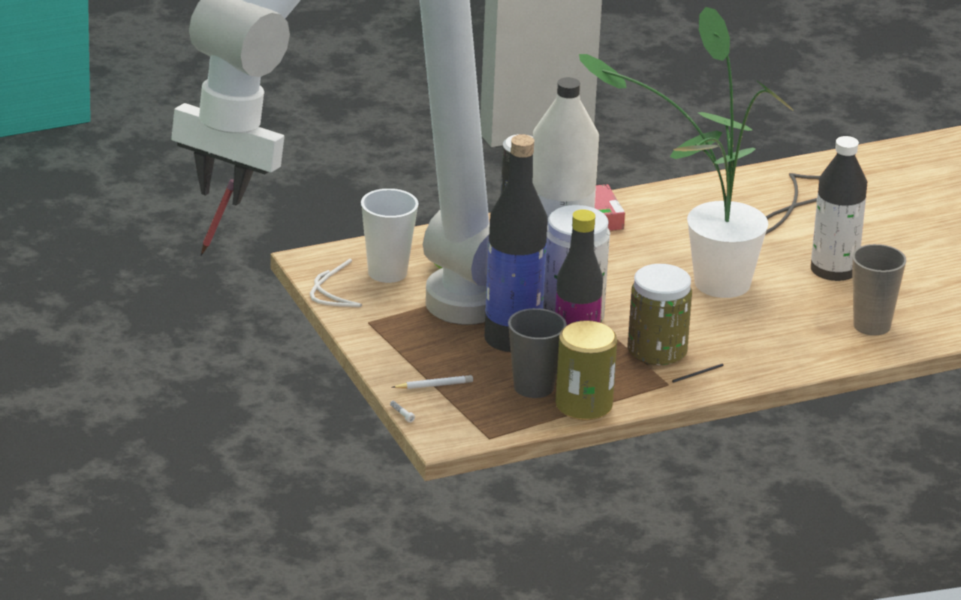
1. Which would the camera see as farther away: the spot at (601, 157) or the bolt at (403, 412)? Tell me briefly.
The spot at (601, 157).
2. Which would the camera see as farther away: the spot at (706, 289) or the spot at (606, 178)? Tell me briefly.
The spot at (606, 178).
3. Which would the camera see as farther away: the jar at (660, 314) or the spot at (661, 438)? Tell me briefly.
The spot at (661, 438).
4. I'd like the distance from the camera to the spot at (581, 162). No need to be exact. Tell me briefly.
Roughly 5.0 metres from the viewpoint.
